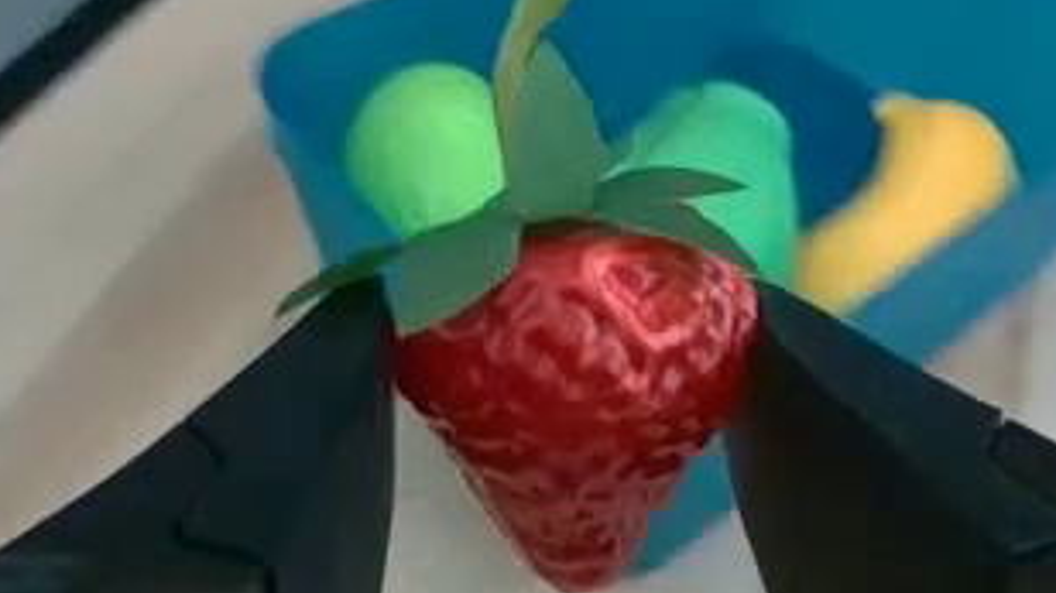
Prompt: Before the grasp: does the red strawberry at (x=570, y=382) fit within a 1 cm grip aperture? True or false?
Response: False.

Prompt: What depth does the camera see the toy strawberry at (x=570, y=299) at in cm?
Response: Approximately 9.4 cm.

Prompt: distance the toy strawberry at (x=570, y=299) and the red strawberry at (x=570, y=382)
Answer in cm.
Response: Approximately 0.7 cm.

